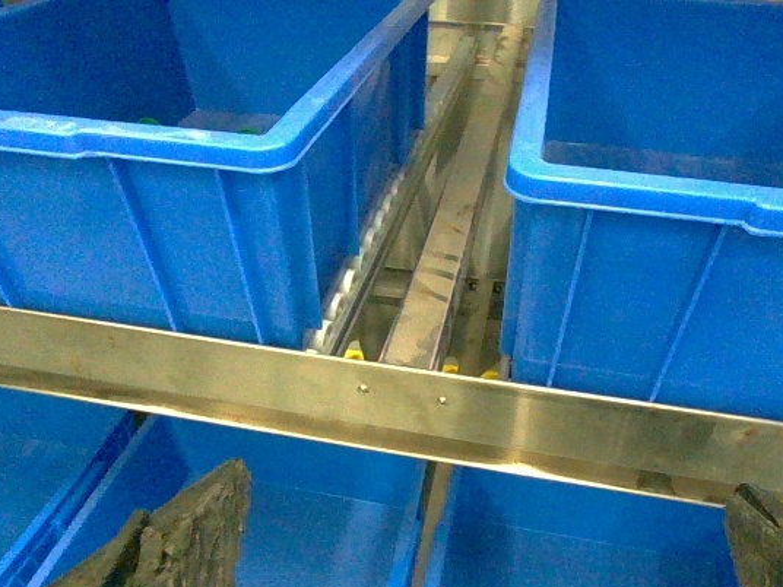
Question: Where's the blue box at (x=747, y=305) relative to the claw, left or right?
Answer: right

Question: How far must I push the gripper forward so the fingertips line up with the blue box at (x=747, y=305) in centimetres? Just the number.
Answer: 21.3

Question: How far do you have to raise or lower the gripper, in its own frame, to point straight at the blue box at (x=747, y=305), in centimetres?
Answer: down by 6.5

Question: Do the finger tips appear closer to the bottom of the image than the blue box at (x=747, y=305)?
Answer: yes

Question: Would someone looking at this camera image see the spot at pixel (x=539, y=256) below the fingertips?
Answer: no

